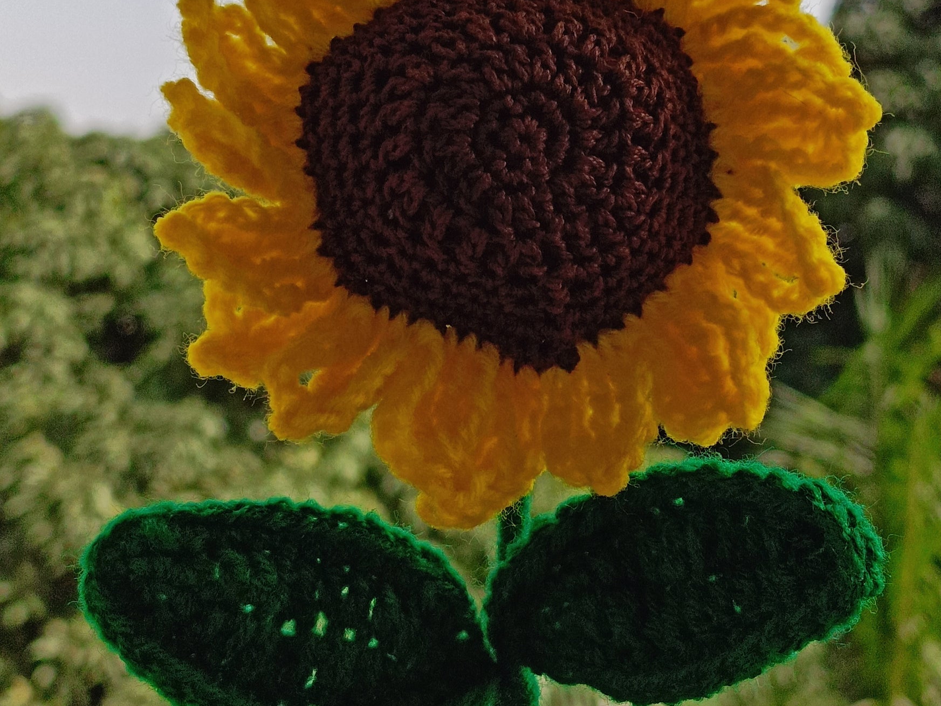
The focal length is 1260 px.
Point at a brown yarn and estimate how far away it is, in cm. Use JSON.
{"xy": [509, 156], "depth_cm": 17.5}
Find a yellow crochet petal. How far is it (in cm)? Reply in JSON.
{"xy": [460, 430], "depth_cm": 18.3}
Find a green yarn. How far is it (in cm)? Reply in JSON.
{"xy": [291, 624], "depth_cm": 19.3}
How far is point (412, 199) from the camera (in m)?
0.175
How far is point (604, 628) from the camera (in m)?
0.195
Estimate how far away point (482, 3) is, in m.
0.177
